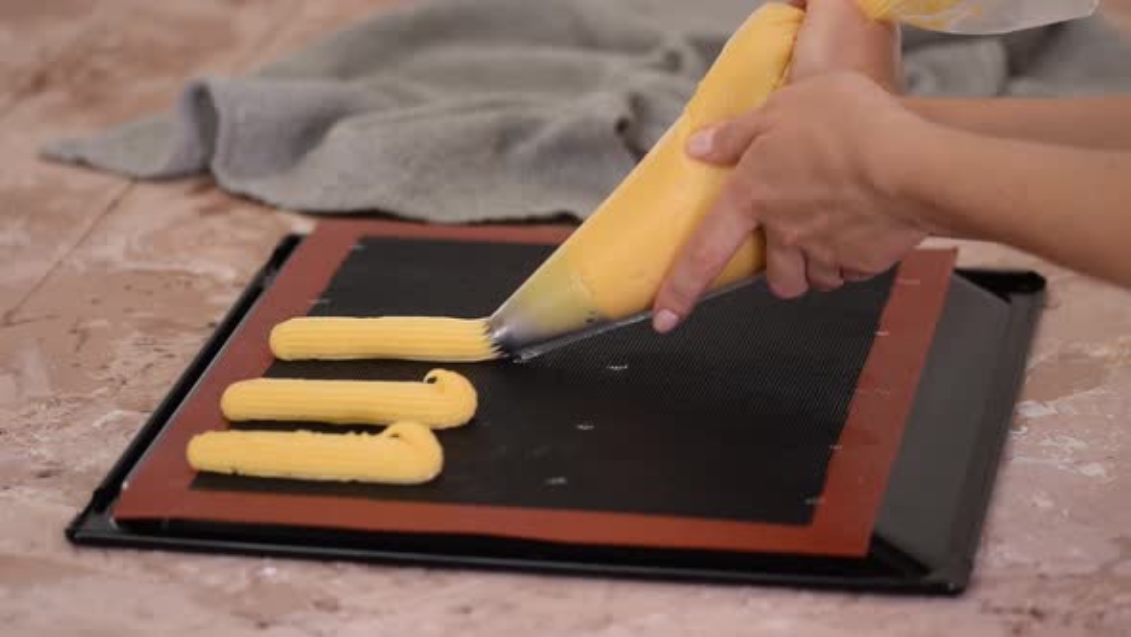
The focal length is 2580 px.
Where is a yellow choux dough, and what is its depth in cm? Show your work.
Location: (355, 400)
Endpoints: (221, 400), (478, 400)
Span in pixels = 478 - 221 = 257 px
Physical span: about 13.9 cm
Depth = focal length * physical span / span in pixels = 2580 * 13.9 / 257 = 139.5 cm
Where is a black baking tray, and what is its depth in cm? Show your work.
Location: (896, 543)
Endpoints: (68, 536), (1003, 444)
Span in pixels = sqrt((1003 - 68)^2 + (536 - 444)^2) = 940 px
Physical span: about 48.8 cm
Depth = focal length * physical span / span in pixels = 2580 * 48.8 / 940 = 133.9 cm
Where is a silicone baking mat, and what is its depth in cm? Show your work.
Location: (591, 405)
Endpoints: (183, 405), (907, 411)
Span in pixels = sqrt((907 - 183)^2 + (411 - 405)^2) = 724 px
Physical span: about 39.1 cm
Depth = focal length * physical span / span in pixels = 2580 * 39.1 / 724 = 139.3 cm
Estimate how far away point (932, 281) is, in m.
1.541
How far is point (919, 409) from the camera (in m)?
1.404
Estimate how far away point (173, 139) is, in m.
1.794
